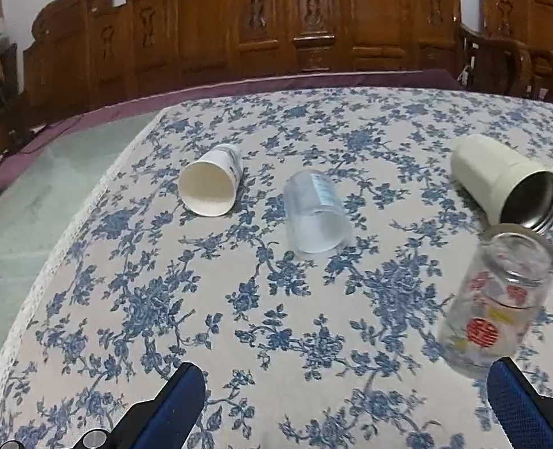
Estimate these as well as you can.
**What depth does the camera see the spot at pixel (341, 161) at?**
about 18.8 inches

**Are the camera and the spot at pixel (154, 295) more than 19 inches apart? Answer yes or no.**
no

**How much distance separates the camera from the white paper cup?**
about 15.6 inches

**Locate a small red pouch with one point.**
can't see any small red pouch

